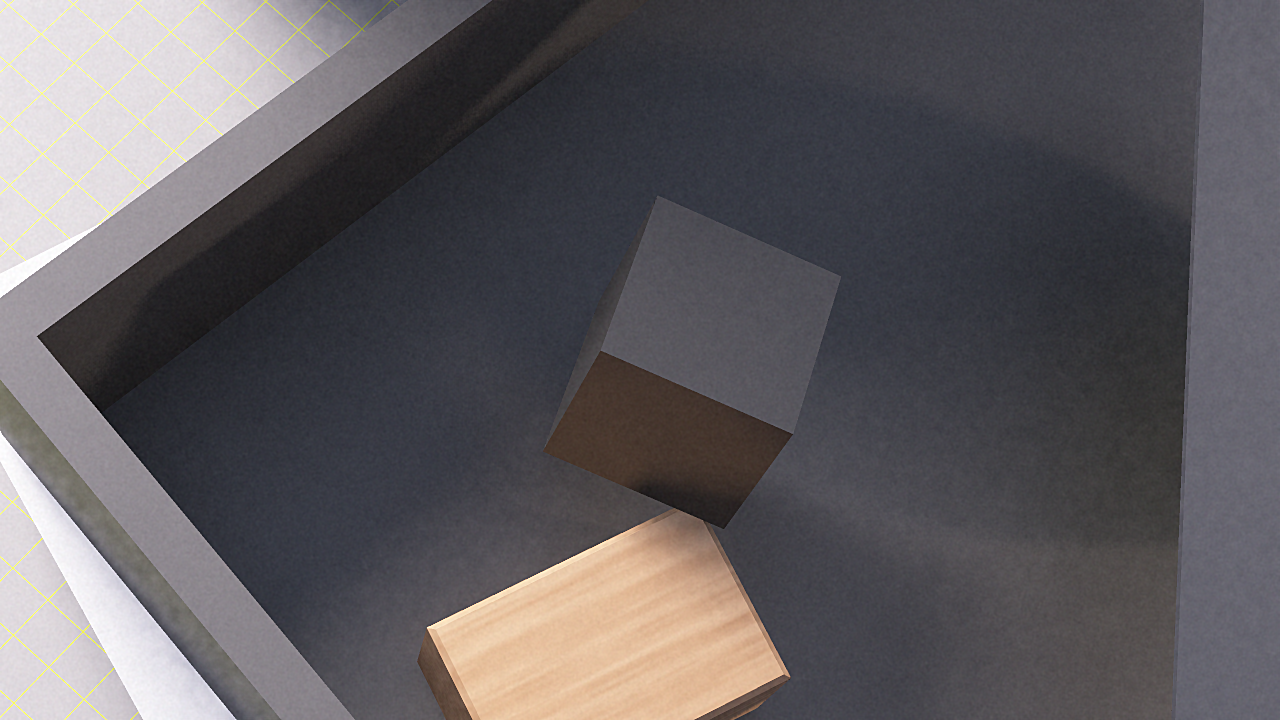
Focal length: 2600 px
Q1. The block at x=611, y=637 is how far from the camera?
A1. About 49.4cm

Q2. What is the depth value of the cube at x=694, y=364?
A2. About 47.2cm

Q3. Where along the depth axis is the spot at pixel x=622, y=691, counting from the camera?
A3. About 49.1cm

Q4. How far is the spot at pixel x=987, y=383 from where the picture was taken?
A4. About 56.1cm

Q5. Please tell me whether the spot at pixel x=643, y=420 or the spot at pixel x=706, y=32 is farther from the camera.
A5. The spot at pixel x=706, y=32

